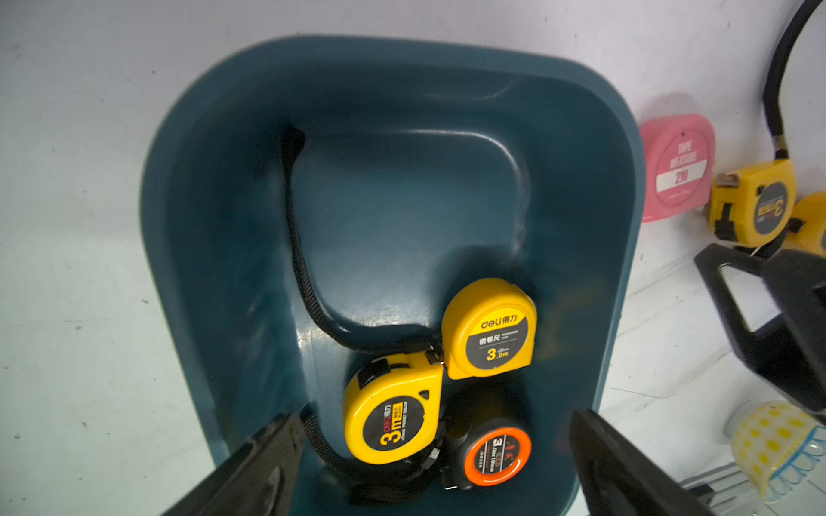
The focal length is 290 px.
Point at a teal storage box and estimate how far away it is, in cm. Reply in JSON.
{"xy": [471, 164], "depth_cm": 15.2}
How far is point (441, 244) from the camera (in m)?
0.163
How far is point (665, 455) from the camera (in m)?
0.343
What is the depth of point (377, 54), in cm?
7.3
